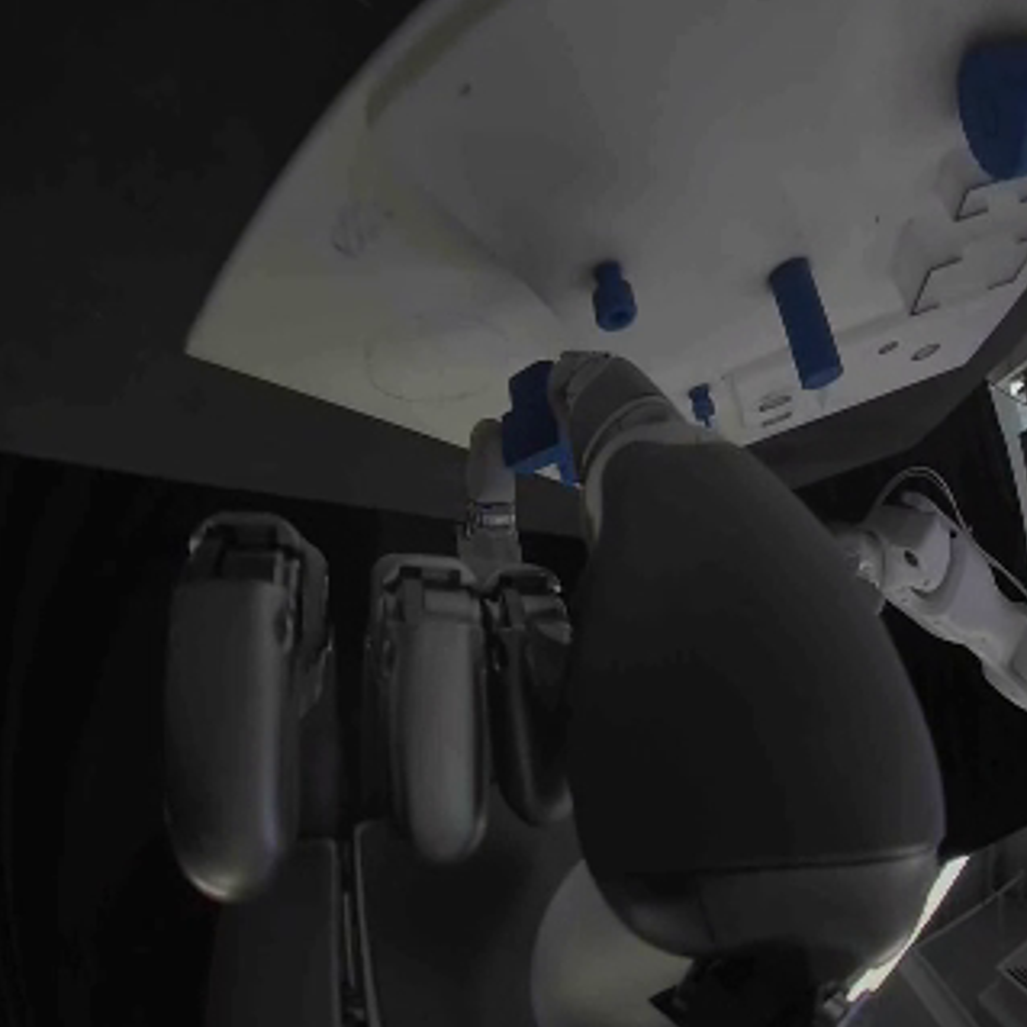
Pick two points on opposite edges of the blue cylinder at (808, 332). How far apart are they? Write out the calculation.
Actual span: about 3.9 cm
Endpoints: (785, 261), (825, 384)
Span in pixels = sqrt((825 - 785)^2 + (384 - 261)^2) = 129 px
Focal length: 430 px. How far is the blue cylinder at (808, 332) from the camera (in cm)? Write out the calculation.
Depth = focal length * actual span / span in pixels = 430 * 3.9 / 129 = 13.0 cm
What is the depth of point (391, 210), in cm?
10.5
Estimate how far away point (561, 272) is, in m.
0.126
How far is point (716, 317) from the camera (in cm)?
16.5
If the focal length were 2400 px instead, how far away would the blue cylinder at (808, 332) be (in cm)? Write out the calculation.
Depth = focal length * actual span / span in pixels = 2400 * 3.9 / 129 = 72.6 cm
